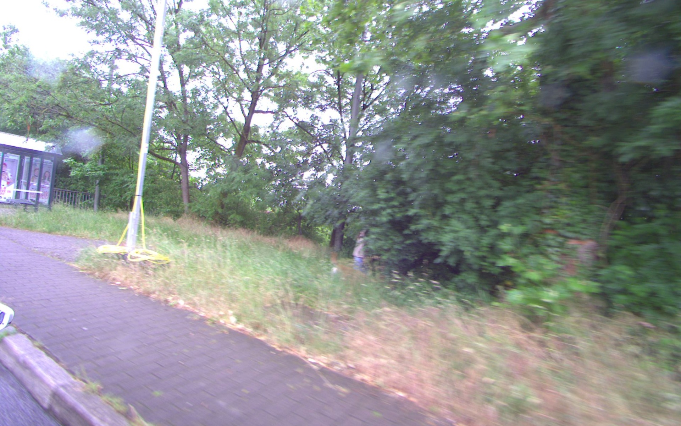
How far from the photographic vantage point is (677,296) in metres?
3.27

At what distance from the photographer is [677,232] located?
3.38m

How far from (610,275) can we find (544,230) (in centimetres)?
74

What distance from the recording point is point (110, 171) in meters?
17.3

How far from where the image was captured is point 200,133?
570 inches

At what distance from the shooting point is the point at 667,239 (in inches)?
134

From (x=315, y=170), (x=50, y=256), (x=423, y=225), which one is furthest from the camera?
(x=315, y=170)

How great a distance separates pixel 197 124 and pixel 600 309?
12199 millimetres

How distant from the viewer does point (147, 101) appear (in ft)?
19.5

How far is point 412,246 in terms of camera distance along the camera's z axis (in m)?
5.66

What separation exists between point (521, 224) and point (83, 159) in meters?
23.2

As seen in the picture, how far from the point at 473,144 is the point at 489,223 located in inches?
38.1

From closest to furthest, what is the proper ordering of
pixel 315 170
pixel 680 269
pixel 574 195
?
1. pixel 680 269
2. pixel 574 195
3. pixel 315 170

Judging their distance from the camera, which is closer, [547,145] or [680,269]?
[680,269]

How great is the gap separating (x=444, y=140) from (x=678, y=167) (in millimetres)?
2356

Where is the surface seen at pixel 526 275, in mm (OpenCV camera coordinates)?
(1877, 516, 3567)

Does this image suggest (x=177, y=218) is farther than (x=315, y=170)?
Yes

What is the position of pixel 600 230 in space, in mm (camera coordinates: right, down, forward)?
(2820, 80, 3817)

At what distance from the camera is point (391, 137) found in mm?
4599

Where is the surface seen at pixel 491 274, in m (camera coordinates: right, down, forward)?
(1.80, 0.60, 4.22)

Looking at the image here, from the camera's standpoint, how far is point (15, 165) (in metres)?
14.8

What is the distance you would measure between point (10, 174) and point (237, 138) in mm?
9400

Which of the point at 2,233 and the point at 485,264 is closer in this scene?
the point at 485,264
